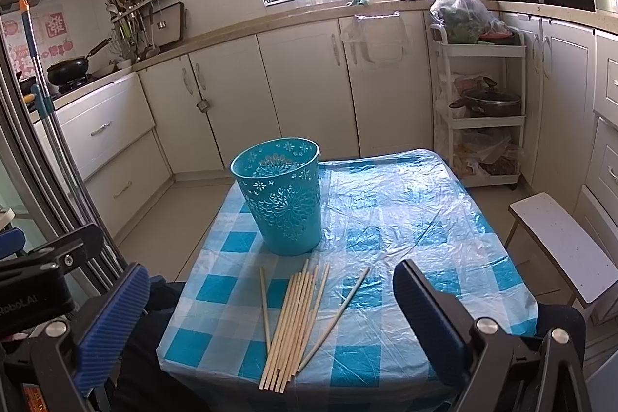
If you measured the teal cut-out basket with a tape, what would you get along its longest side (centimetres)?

19 cm

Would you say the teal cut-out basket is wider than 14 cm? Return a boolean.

false

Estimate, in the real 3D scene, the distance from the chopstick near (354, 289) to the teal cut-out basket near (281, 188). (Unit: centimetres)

17 cm

